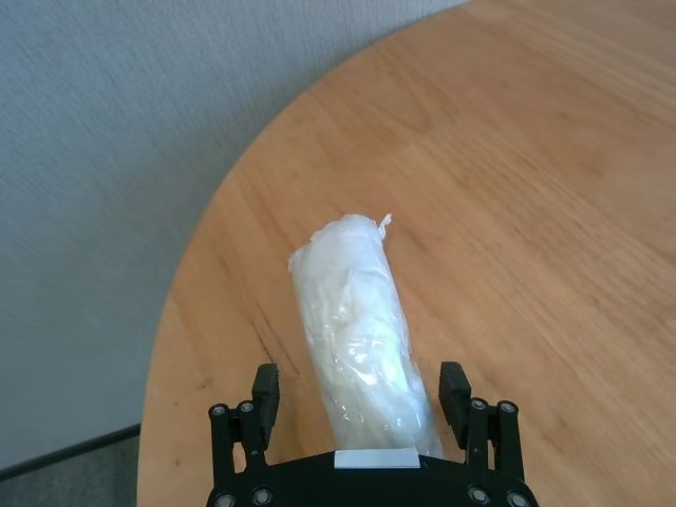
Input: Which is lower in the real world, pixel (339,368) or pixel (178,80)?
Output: pixel (178,80)
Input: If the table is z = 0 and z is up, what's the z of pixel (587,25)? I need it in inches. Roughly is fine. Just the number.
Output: 0
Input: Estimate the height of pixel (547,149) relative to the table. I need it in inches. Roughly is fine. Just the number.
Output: 0
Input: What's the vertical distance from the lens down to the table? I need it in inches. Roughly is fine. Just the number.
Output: 8
